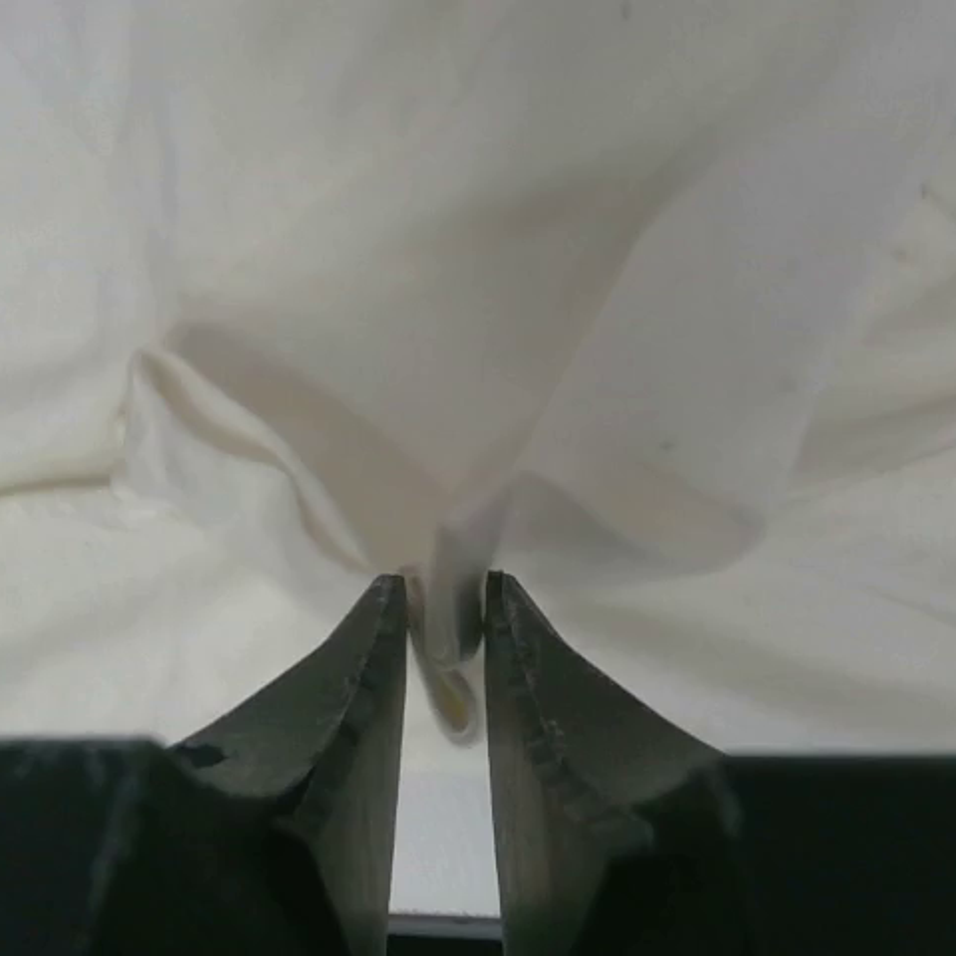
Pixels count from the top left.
1. what's the forward distance to the cloth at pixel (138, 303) from the fingertips along the tool axis
(Unit: cm) No need to be exact.
9cm
